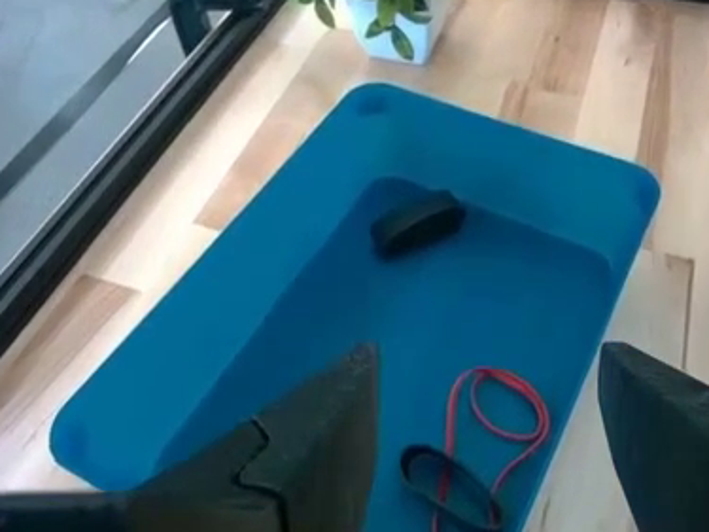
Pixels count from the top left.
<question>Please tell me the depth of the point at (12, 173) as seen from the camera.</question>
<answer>70.3 inches</answer>
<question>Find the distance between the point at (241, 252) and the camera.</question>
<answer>12.8 inches</answer>
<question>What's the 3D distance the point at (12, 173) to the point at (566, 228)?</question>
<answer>70.5 inches</answer>
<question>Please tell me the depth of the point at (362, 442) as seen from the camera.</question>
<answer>3.5 inches</answer>
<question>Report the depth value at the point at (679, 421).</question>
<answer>2.8 inches</answer>
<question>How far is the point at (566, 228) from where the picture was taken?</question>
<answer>13.8 inches</answer>
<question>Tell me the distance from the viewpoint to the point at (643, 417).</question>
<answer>3.2 inches</answer>
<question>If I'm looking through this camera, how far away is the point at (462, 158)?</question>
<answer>14.3 inches</answer>
